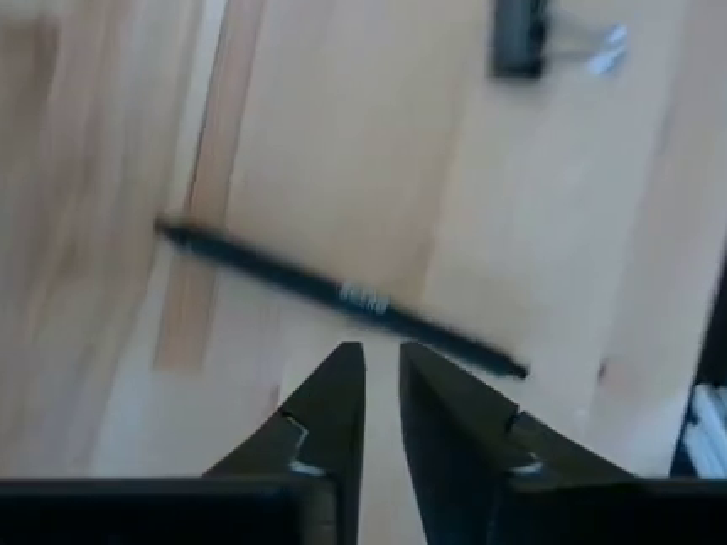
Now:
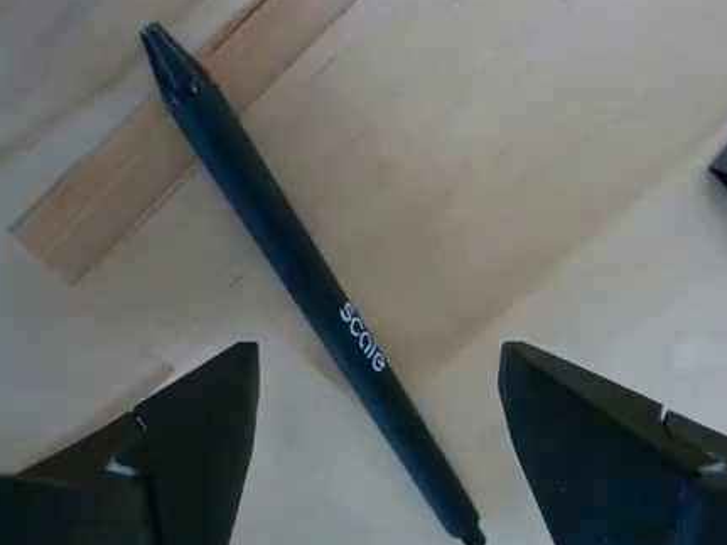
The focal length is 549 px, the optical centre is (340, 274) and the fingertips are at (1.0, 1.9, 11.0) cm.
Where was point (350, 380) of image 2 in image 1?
[378, 323]
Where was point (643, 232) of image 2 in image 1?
[479, 133]
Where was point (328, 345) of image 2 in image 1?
[352, 315]
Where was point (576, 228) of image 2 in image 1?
[438, 160]
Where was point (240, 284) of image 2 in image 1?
[281, 314]
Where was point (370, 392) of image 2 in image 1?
[393, 322]
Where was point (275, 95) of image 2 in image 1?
[233, 202]
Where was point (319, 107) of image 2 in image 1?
[261, 192]
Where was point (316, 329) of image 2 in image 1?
[341, 311]
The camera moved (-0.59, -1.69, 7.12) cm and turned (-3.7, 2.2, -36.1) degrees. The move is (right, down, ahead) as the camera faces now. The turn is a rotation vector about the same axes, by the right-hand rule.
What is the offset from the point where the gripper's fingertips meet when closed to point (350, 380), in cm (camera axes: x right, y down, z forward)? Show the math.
In image 1: (378, 323)
Lens distortion: small
Without the rotation = (378, 323) rotated by (3.7, -2.2, 36.1) degrees = (333, 296)
Disparity in y = 296 - 380 = -84 px
Pixels from centre = 296 - 274 = 22 px
Depth = (focal length · move down - pixels from centre · move ahead) / disparity = (549 · (-1.69) - 22 · 7.12) / (-84) = (-927.81 - 156.64) / (-84) = -1084.45 / (-84) = 12.9 cm
Right of the camera = (x - centre x) · depth / focal length = (350 - 340) · 12.9 / 549 = 0.2 cm
Down from the camera = (y - centre y) · depth / focal length = (380 - 274) · 12.9 / 549 = 2.5 cm
Offset = (right, down, depth) - fingertips = (0.2, 2.5, 12.9) - (1.0, 1.9, 11.0) = (-0.8, 0.6, 1.9) cm
Between the fingers? no
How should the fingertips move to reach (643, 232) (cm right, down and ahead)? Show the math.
In image 1: (479, 133)
Lens distortion: small
Without the rotation = (479, 133) rotated by (3.7, -2.2, 36.1) degrees = (527, 202)
Disparity in x = 527 - 643 = -116 px
Pixels from centre = 527 - 340 = 187 px
Depth = (focal length · move right - pixels from centre · move ahead) / disparity = (549 · (-0.59) - 187 · 7.12) / (-116) = (-323.91 - 1331.44) / (-116) = -1655.35 / (-116) = 14.3 cm
Right of the camera = (x - centre x) · depth / focal length = (643 - 340) · 14.3 / 549 = 7.9 cm
Down from the camera = (y - centre y) · depth / focal length = (232 - 274) · 14.3 / 549 = -1.1 cm
Offset = (right, down, depth) - fingertips = (7.9, -1.1, 14.3) - (1.0, 1.9, 11.0) = (6.9, -3.0, 3.3) cm
Between the fingers? no
